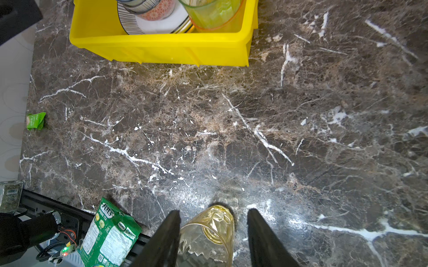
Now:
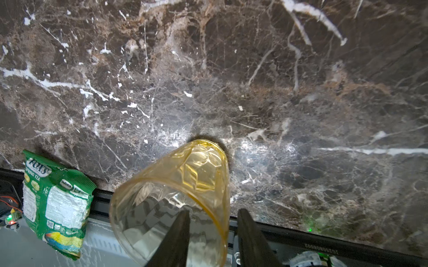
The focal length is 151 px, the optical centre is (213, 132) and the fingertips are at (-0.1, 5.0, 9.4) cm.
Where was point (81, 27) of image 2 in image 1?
[164, 135]
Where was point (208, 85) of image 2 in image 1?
[226, 174]
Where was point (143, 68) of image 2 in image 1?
[191, 160]
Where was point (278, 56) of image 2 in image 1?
[262, 165]
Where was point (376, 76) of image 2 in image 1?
[311, 183]
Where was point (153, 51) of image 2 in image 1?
[199, 152]
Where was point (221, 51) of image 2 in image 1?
[233, 158]
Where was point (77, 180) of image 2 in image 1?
[130, 224]
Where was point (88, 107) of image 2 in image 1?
[153, 175]
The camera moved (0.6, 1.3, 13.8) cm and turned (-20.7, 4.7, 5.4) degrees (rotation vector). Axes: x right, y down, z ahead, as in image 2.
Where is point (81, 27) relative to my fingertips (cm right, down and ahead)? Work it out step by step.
In image 1: (164, 135)
Lens distortion: small
Without the rotation = (164, 135) rotated by (20.7, -4.7, -5.4) degrees = (144, 83)
Disparity in x = 144 − 81 = 63 px
Pixels from centre = 144 − 213 = -69 px
Depth = (focal length × move right − pixels from centre × move ahead) ÷ disparity = (151 × 0.6 − (-69) × 13.8) ÷ 63 = (90.6 − (-952.2)) ÷ 63 = 1042.8 ÷ 63 = 16.6 cm
Right of the camera ≈ -14.7 cm
Down from the camera ≈ -10.9 cm
Offset = (right, down, depth) − fingertips = (-14.7, -10.9, 16.6) − (-0.1, 5.0, 9.4) = (-14.6, -15.9, 7.2) cm
Between the fingers? no
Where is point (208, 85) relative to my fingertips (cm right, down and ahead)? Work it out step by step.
In image 1: (226, 174)
Lens distortion: small, but non-square pixels can throw off triangulation
Depth ≈ 15.3 cm
Right of the camera ≈ -0.5 cm
Down from the camera ≈ -4.4 cm
Offset = (right, down, depth) − fingertips = (-0.5, -4.4, 15.3) − (-0.1, 5.0, 9.4) = (-0.4, -9.4, 5.9) cm
Between the fingers? no
